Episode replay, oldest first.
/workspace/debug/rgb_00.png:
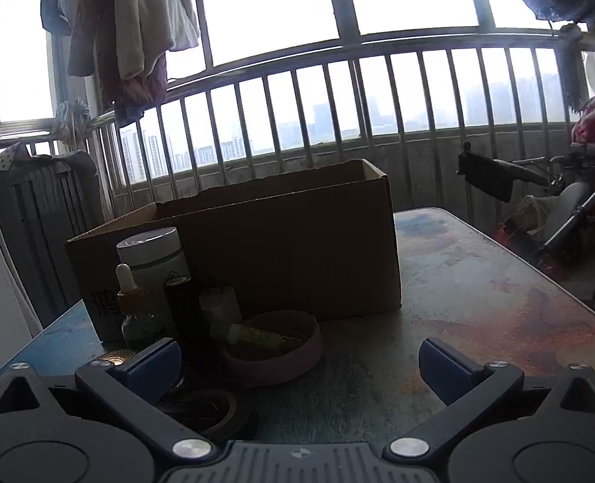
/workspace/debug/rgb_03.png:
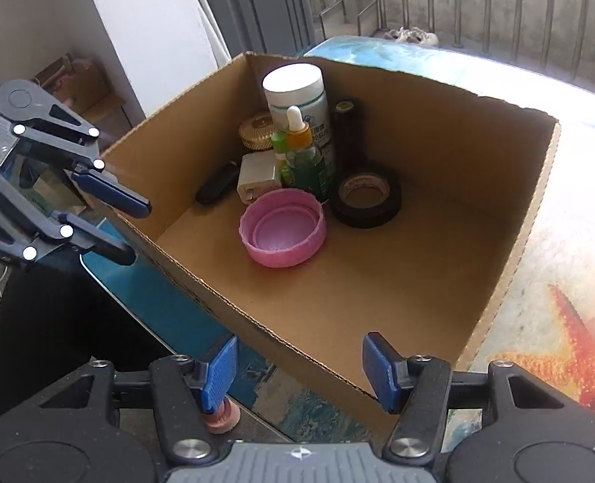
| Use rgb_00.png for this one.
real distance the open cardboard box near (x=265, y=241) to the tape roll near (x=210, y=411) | 12.7 cm |
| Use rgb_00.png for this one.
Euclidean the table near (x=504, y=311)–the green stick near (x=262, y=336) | 18.1 cm |
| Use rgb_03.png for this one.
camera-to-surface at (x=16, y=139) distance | 14.8 cm |
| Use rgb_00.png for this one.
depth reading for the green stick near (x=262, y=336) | 24.7 cm |
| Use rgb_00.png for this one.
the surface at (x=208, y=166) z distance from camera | 175.3 cm |
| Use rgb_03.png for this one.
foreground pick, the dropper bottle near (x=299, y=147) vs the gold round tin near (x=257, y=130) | The dropper bottle |
